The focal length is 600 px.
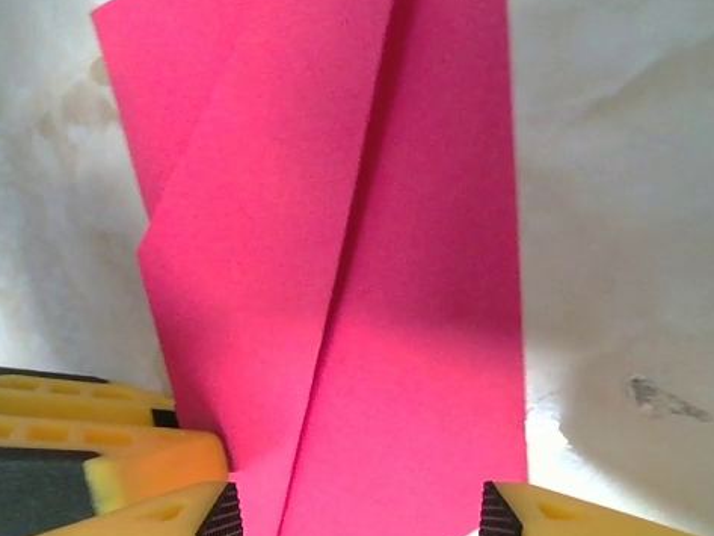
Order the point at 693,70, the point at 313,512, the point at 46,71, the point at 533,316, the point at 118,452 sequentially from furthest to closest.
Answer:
1. the point at 46,71
2. the point at 313,512
3. the point at 118,452
4. the point at 533,316
5. the point at 693,70

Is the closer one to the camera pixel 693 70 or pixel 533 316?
pixel 693 70

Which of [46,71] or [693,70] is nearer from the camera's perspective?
[693,70]

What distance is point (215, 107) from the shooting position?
12.0 cm

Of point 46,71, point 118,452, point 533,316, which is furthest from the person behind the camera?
point 46,71

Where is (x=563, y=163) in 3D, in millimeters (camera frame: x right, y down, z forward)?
(31, -16, 89)

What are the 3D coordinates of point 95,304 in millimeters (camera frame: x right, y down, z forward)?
(-81, 11, 184)

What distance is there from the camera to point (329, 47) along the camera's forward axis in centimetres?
10.4

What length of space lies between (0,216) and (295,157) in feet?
0.481

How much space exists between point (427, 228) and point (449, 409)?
0.035 m

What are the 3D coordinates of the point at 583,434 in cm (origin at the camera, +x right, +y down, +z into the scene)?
(3.8, 2.8, 9.9)

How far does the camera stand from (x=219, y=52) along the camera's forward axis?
0.122m

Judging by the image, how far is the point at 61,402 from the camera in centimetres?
15.0

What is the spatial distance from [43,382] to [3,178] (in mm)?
80

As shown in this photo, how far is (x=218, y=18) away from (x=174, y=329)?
0.072m

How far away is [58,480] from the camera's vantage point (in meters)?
0.110

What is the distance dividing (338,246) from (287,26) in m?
0.041

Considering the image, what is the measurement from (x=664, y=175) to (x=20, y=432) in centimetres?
12.8

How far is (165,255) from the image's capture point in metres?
0.139

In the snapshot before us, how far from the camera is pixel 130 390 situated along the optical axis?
167 mm

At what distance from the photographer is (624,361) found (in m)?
0.091

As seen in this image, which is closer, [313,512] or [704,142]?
[704,142]

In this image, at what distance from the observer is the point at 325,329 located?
125 mm
